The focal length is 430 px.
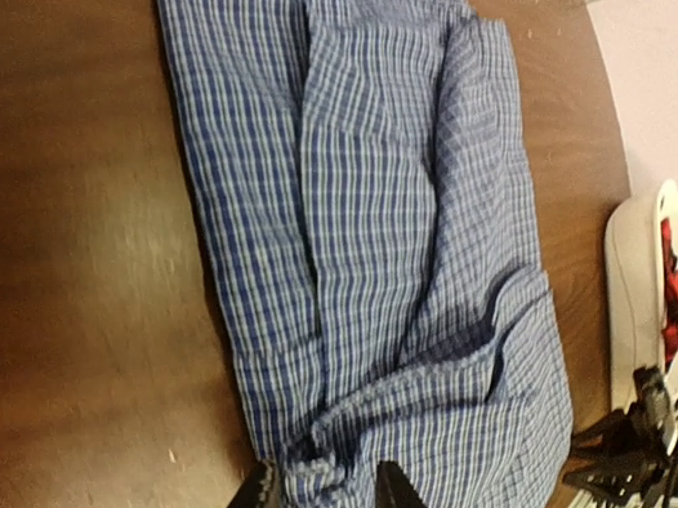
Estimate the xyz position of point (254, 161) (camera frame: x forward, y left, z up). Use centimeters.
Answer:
(16.9, 3.4, 3.7)

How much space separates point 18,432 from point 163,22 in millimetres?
171

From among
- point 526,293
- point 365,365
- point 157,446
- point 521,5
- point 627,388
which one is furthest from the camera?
point 627,388

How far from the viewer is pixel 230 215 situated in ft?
0.525

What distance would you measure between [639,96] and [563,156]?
0.387 m

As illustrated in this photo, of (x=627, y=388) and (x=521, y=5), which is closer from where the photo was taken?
(x=521, y=5)

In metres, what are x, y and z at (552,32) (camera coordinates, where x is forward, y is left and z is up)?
(0.437, -0.261, 0.267)

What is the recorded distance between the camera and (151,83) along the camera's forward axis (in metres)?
0.157

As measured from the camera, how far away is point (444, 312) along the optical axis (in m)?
0.221

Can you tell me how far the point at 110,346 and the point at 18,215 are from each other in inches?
2.31

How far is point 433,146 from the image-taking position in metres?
0.252

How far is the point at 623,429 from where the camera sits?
34.6cm

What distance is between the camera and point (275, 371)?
165mm

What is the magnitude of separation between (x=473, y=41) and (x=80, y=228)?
0.266m

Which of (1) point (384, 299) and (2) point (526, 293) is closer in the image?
(1) point (384, 299)

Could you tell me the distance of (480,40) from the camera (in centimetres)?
26.8

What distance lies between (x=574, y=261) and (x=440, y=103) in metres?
0.255

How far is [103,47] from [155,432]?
156 mm

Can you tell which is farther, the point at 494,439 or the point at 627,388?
the point at 627,388

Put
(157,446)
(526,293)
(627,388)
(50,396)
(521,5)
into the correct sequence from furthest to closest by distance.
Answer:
(627,388), (521,5), (526,293), (157,446), (50,396)

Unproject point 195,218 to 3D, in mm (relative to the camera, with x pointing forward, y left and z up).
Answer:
(167, 58, 14)

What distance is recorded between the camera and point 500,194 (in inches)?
10.53

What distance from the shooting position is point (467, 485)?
21.4cm
